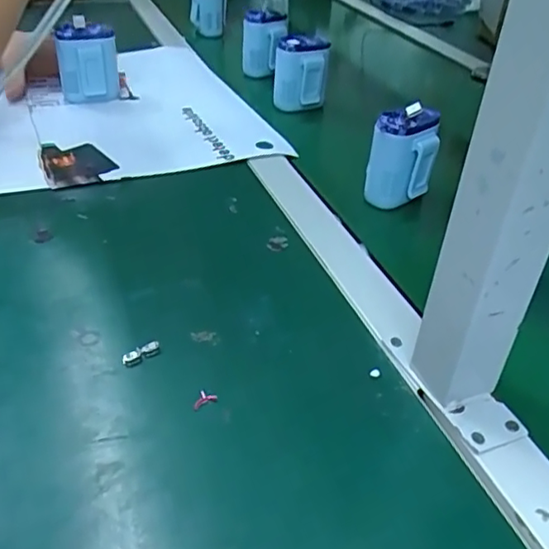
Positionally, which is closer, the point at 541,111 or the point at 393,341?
the point at 541,111

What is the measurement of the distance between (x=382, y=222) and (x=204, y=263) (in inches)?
7.60

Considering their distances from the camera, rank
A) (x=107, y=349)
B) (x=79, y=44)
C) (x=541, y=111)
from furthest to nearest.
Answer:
(x=79, y=44)
(x=107, y=349)
(x=541, y=111)

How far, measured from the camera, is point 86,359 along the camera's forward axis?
37.3cm

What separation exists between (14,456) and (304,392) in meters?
0.166

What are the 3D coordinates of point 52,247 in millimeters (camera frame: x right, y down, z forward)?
(-180, -22, 474)

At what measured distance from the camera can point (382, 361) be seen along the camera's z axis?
0.383 meters

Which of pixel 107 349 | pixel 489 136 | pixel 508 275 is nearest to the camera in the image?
pixel 489 136

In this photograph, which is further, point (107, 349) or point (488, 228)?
point (107, 349)

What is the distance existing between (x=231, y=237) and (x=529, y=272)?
0.256 m

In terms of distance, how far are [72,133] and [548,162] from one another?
590 mm

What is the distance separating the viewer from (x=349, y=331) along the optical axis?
40.6cm

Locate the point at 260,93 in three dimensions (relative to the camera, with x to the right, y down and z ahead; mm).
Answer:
(-19, -251, 810)

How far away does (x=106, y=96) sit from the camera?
0.711m

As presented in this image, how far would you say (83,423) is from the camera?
0.327 meters

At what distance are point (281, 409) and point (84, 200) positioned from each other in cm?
29.6

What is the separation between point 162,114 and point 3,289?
1.179 ft

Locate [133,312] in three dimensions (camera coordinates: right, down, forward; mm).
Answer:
(-98, 27, 404)

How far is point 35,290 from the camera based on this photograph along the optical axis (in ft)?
1.406

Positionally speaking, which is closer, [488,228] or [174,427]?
[488,228]

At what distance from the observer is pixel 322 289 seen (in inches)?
17.61

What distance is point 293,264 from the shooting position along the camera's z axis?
469mm

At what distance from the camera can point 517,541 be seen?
0.289 metres
